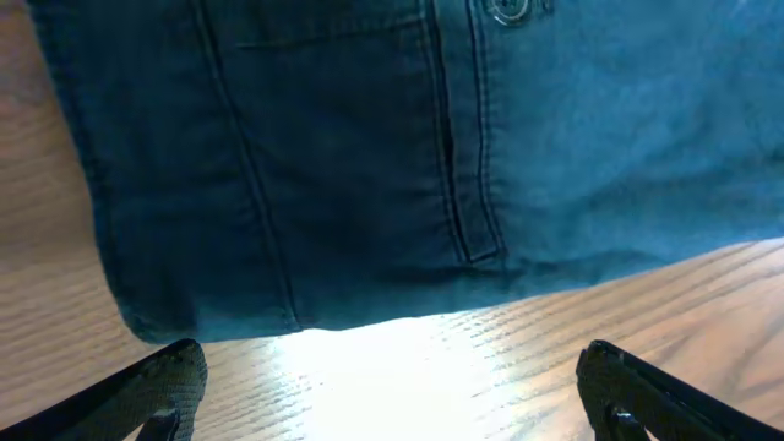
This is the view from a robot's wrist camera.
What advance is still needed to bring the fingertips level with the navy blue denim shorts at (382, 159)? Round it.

2 in

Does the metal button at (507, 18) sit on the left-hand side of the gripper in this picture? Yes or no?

no

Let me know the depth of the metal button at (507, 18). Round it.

5 in

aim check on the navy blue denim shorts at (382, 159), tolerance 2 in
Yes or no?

yes

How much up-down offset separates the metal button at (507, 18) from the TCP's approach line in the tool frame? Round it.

3 in up

